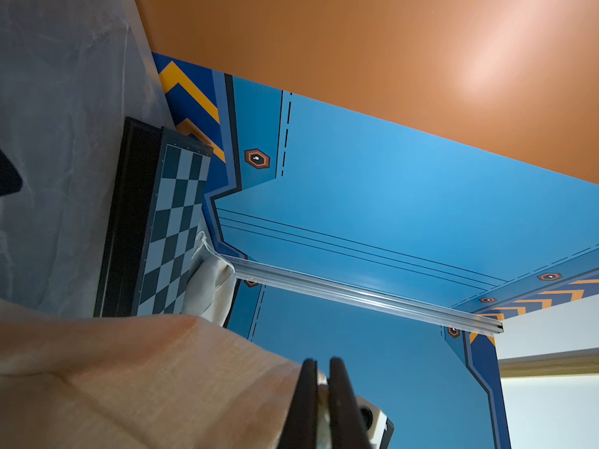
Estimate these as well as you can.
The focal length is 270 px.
Question: Measure the straight-line distance from the surface at (387, 11) to the surface at (460, 340). No need to be exact.
Answer: 93 cm

Question: What is the Euclidean distance between the surface at (591, 372) and the surface at (434, 29)? No need to be exact.
Answer: 221 cm

Question: Am I right that the surface at (569, 254) is closer to the camera than the surface at (460, 340), or not? Yes or no?
Answer: yes

Question: how far apart the surface at (23, 269) and the surface at (453, 19)
No need to be exact.
Answer: 41 cm

Question: Is the surface at (434, 29) more than 10 cm from where the picture was taken? Yes or no?
Answer: yes

